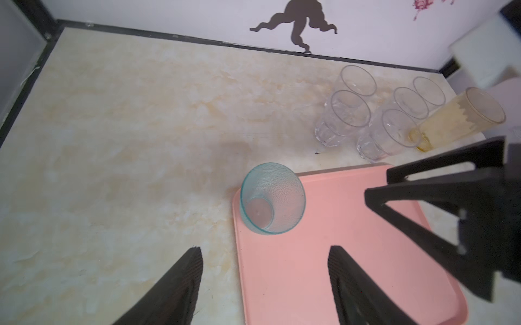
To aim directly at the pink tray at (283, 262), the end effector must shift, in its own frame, down.
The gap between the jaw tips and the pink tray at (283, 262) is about 228mm.
